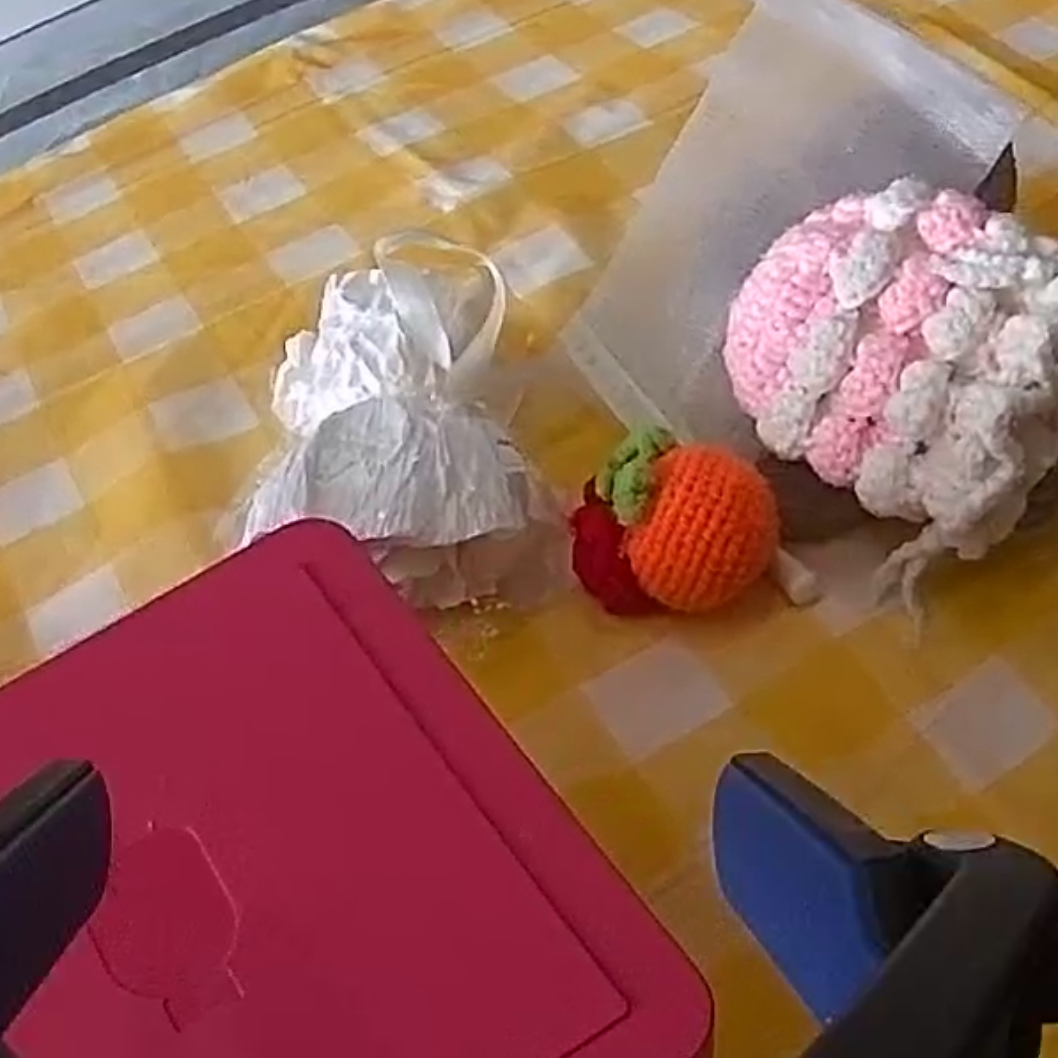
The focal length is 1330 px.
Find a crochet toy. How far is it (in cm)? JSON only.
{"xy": [674, 525], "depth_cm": 32.0}
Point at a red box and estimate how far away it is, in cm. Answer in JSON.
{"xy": [350, 934], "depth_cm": 17.5}
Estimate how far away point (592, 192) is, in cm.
47.1
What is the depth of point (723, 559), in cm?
31.8
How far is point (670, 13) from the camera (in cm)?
55.3
